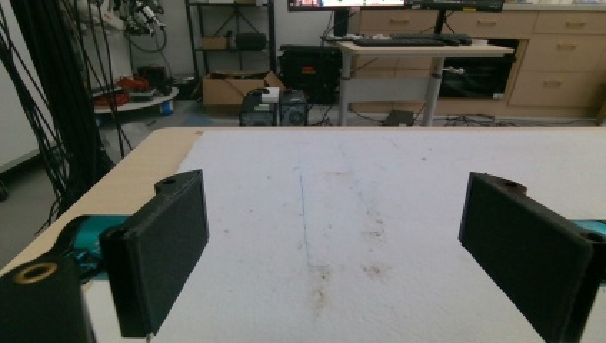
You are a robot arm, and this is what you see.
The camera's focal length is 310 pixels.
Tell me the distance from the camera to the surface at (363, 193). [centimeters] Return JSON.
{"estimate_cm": 30.4}
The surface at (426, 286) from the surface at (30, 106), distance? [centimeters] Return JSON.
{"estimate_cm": 103.0}
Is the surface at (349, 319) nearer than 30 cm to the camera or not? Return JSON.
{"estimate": true}
